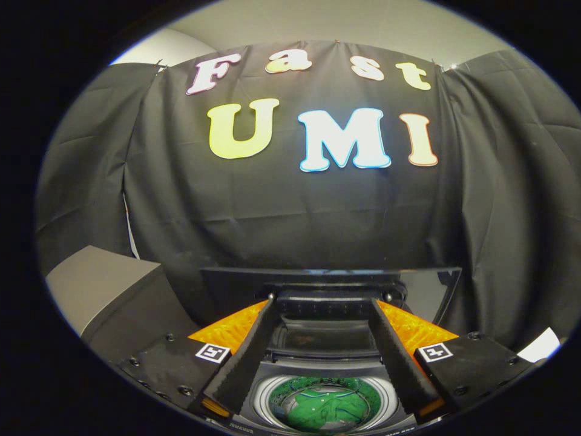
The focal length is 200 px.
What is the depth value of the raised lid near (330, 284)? 8 inches
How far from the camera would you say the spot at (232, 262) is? 34 inches
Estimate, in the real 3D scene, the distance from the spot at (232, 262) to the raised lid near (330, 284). 29 inches
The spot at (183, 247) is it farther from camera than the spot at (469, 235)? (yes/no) yes
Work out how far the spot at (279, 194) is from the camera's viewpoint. 31 inches
